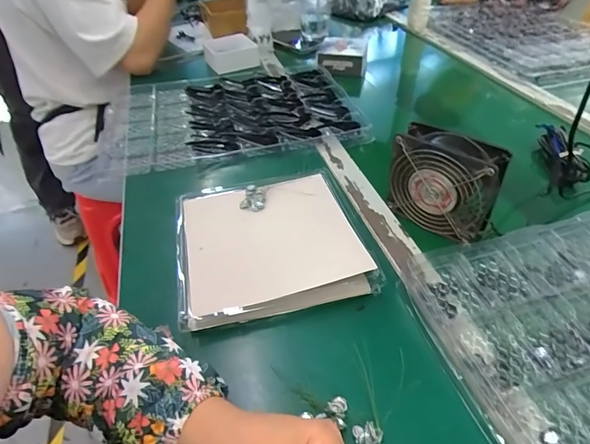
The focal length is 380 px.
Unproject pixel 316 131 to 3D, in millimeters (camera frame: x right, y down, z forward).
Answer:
(35, -153, 649)

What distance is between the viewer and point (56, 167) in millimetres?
1023

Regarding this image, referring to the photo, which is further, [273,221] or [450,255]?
[273,221]

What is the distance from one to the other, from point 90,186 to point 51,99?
23.0 centimetres

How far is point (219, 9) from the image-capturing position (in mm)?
1174

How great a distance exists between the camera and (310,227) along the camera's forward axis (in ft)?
1.560

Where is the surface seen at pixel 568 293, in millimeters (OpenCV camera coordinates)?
(272, 71, 382)

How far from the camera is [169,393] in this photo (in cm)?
25.9

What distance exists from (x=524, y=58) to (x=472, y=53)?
0.455 feet

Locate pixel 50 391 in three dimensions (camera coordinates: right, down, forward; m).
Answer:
(-0.177, 0.123, 0.279)

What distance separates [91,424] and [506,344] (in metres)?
0.349

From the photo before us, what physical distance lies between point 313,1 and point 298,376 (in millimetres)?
1175

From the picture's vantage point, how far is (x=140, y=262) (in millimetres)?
500

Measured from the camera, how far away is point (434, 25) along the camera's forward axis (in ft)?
3.764

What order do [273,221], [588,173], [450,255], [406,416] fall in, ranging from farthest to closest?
1. [588,173]
2. [273,221]
3. [450,255]
4. [406,416]

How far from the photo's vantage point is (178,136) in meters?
0.686

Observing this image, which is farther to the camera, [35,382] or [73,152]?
[73,152]

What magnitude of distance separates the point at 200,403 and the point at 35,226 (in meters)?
2.022

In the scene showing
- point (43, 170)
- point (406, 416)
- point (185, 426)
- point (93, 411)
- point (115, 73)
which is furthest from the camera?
point (43, 170)

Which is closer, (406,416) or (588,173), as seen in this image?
(406,416)

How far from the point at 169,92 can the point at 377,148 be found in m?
0.452

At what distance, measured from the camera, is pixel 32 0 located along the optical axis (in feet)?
2.554

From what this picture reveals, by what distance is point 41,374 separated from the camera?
0.263m
